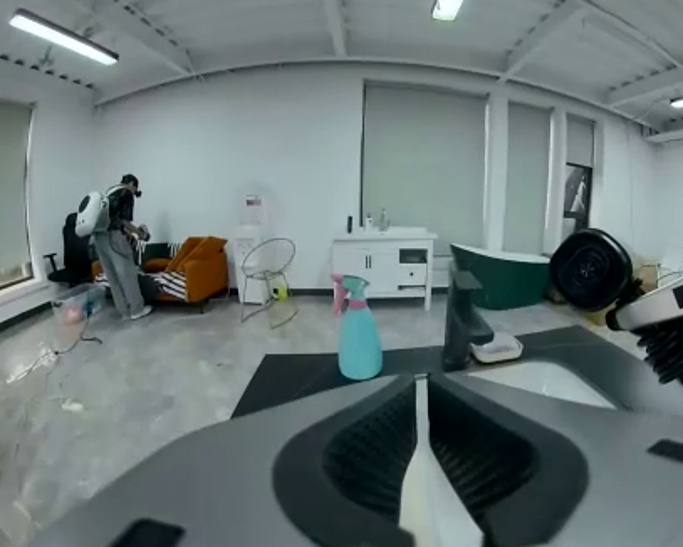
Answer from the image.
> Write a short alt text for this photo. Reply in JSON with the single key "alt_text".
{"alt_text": "Wide-angle view of a bright white room with a person by a couch, a spray bottle in the foreground and a bathtub near the windows."}
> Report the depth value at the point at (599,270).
About 0.13 m
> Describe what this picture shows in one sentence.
A wide-angle view from a gripper shows a dark counter with a faucet and a spray bottle, and behind it a white room where a person wearing a backpack leans towards an orange couch.
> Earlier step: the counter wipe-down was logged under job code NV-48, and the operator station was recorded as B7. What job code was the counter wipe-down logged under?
NV-48
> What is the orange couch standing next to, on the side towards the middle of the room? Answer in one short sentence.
The orange couch is next to a small white cabinet.
